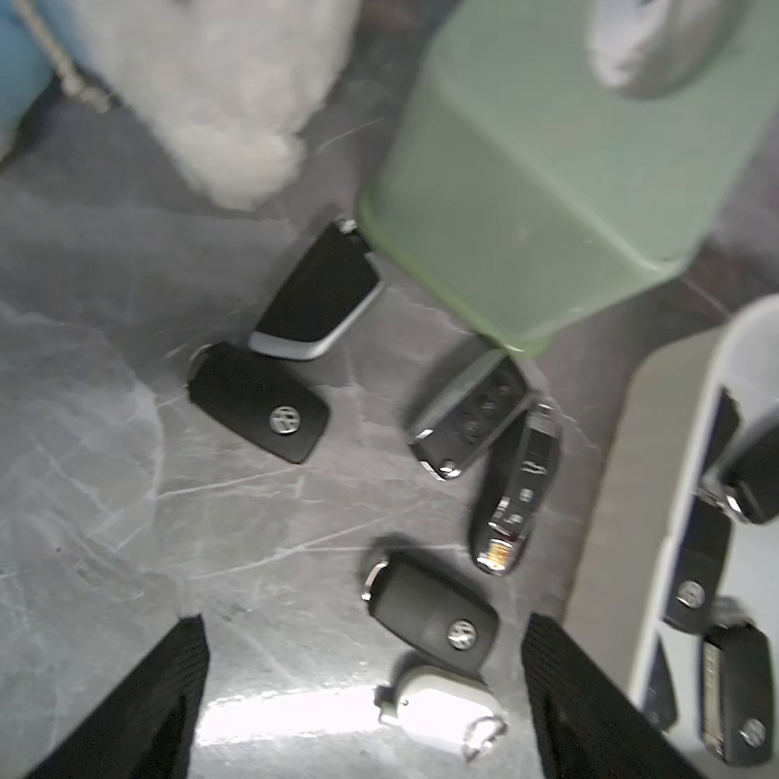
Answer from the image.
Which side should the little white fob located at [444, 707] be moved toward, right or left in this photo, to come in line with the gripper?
left
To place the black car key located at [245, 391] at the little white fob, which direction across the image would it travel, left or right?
right
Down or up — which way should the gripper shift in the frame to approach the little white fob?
down
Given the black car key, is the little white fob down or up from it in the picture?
down
